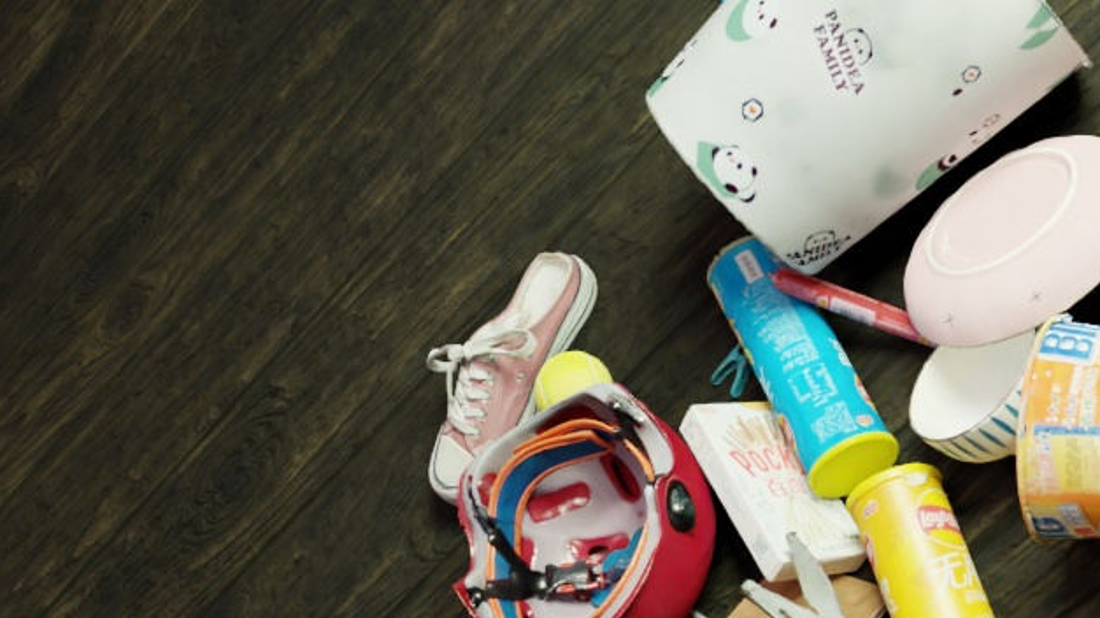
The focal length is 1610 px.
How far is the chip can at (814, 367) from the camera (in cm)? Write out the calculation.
Edges: (725, 248), (865, 480)
True size across the line of sight ≈ 20.7 cm
Size in pixels = √((865 − 725)² + (480 − 248)²) = 271 px
Distance from the camera = focal length × true size ÷ size in pixels = 1610 × 20.7 ÷ 271 = 123.0 cm
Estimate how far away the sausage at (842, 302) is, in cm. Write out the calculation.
Edges: (772, 283), (932, 341)
True size across the line of sight ≈ 12.7 cm
Size in pixels = √((932 − 772)² + (341 − 283)²) = 170 px
Distance from the camera = focal length × true size ÷ size in pixels = 1610 × 12.7 ÷ 170 = 120.3 cm
